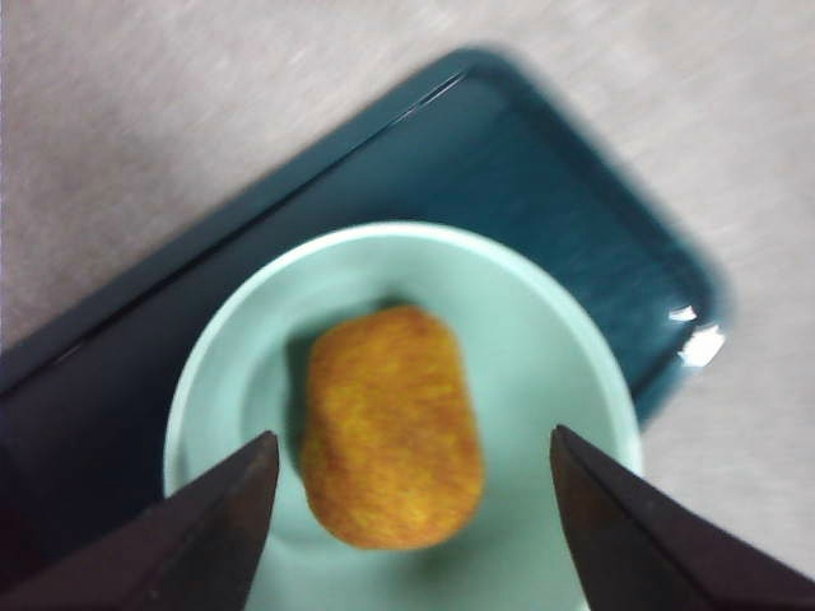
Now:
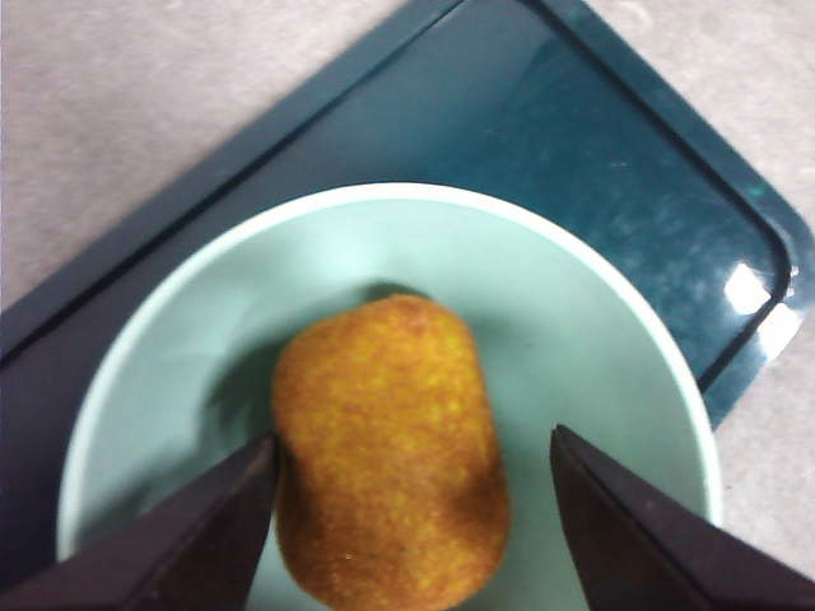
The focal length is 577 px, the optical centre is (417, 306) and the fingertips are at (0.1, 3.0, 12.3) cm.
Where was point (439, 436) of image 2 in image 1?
[436, 408]
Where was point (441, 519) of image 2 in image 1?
[435, 470]
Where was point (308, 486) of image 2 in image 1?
[337, 441]
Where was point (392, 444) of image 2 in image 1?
[402, 412]
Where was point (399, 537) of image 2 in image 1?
[404, 482]
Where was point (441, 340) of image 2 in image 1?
[438, 339]
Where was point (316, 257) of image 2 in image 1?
[342, 276]
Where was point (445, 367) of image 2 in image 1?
[441, 358]
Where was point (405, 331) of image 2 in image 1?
[412, 331]
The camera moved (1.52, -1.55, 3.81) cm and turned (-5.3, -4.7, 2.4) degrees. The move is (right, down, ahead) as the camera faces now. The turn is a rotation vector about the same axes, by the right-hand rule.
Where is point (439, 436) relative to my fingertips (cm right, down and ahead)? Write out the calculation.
Same point in image 1: (436, 408)
Lens distortion: small
Corrected for the turn = (436, 408) rotated by (5.3, 4.7, -2.4) degrees = (486, 352)
Parallax in y = 352 - 436 = -84 px
Pixels from centre = 352 - 306 = 46 px
Depth = (focal length * move down - pixels from centre * move ahead) / parallax = (577 * (-1.55) - 46 * 3.81) / (-84) = (-894.35 - 175.26) / (-84) = -1069.61 / (-84) = 12.7 cm
Right of the camera = (x - centre x) * depth / focal length = (439 - 417) * 12.7 / 577 = 0.5 cm
Down from the camera = (y - centre y) * depth / focal length = (436 - 306) * 12.7 / 577 = 2.9 cm
From the fingertips = (right, down, depth) - fingertips = (0.5, 2.9, 12.7) - (0.1, 3.0, 12.3) = (0.4, -0.1, 0.4) cm
Between the fingers? yes
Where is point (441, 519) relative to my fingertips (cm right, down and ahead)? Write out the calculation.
Same point in image 1: (435, 470)
Lens distortion: small
Corrected for the turn = (435, 470) rotated by (5.3, 4.7, -2.4) degrees = (487, 413)
Parallax in y = 413 - 519 = -106 px
Pixels from centre = 413 - 306 = 107 px
Depth = (focal length * move down - pixels from centre * move ahead) / parallax = (577 * (-1.55) - 107 * 3.81) / (-106) = (-894.35 - 407.67) / (-106) = -1302.02 / (-106) = 12.3 cm
Right of the camera = (x - centre x) * depth / focal length = (441 - 417) * 12.3 / 577 = 0.5 cm
Down from the camera = (y - centre y) * depth / focal length = (519 - 306) * 12.3 / 577 = 4.5 cm
From the fingertips = (right, down, depth) - fingertips = (0.5, 4.5, 12.3) - (0.1, 3.0, 12.3) = (0.4, 1.5, 0.0) cm
Between the fingers? maybe
